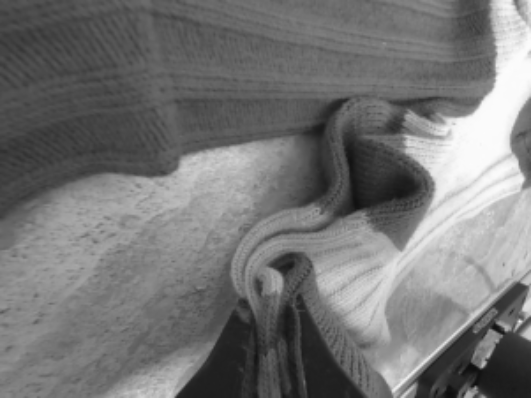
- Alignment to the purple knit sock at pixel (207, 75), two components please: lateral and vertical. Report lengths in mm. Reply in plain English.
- Depth aside, aligning with the purple knit sock at pixel (207, 75) needs a move of 13mm left and 66mm up.
